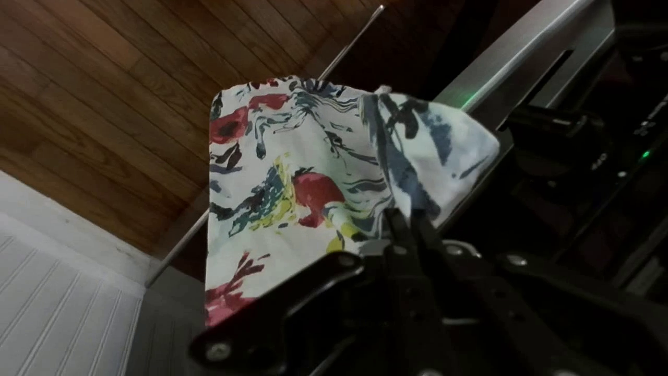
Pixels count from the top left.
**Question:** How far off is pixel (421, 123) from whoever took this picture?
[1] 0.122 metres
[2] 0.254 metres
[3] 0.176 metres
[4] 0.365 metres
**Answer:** 3

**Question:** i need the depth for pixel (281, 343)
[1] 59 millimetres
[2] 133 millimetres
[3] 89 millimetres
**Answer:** 3

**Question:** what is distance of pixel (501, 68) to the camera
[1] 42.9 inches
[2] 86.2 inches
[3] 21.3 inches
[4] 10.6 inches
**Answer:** 4

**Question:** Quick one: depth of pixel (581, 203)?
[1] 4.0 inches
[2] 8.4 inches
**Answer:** 2

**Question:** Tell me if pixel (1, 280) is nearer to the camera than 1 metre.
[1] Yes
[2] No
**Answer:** 1

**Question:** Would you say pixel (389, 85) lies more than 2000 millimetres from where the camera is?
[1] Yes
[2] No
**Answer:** 2

